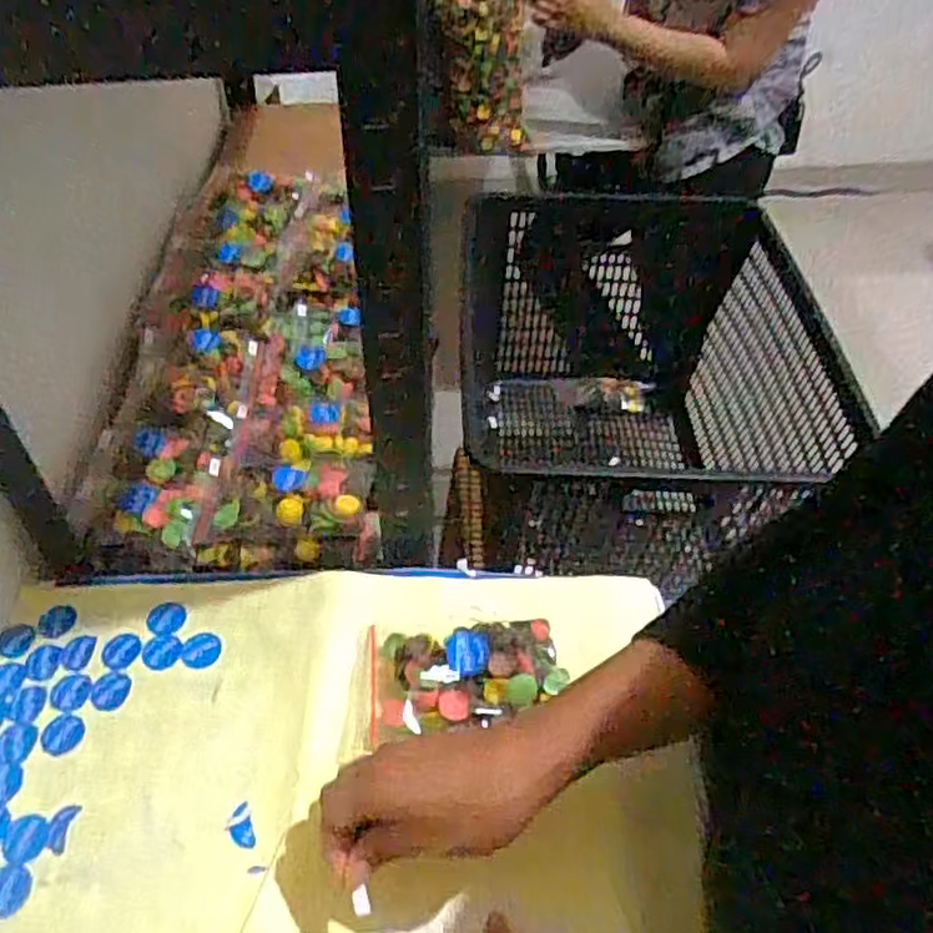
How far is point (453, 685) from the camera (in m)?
0.50
